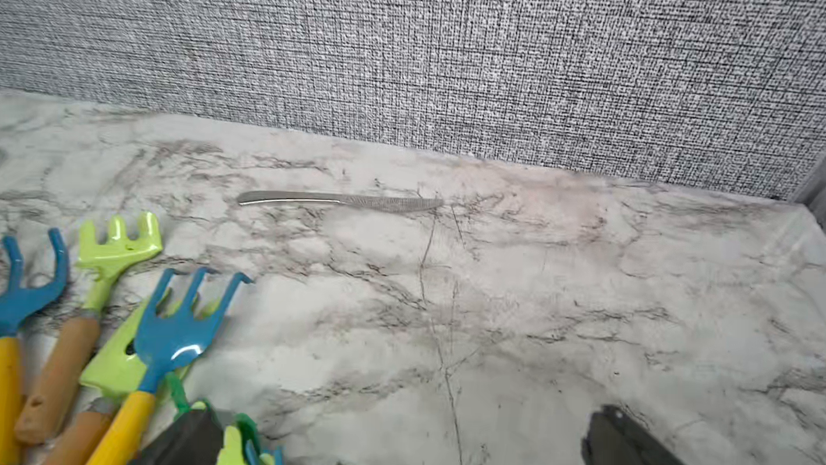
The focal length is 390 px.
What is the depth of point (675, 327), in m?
0.33
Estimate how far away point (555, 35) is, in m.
0.42
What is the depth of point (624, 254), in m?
0.38
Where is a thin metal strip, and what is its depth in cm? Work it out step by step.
Location: (343, 199)
Opposite edges: (237, 196), (439, 206)
Span in the image = √((439 - 237)² + (206 - 196)²) = 202 px
True span ≈ 23.0 cm
Depth = focal length × true span / span in the image = 390 × 23.0 / 202 = 44.4 cm
